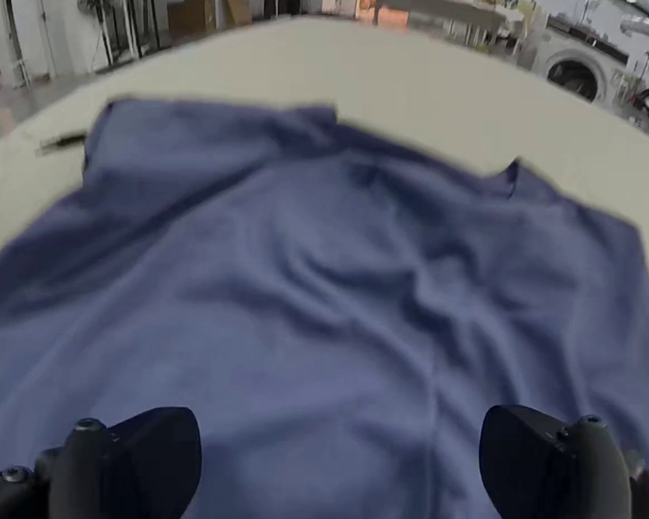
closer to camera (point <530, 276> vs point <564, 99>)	Point <530, 276>.
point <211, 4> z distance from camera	3595 mm.
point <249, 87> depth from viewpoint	365 mm.
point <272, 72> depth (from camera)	410 mm.
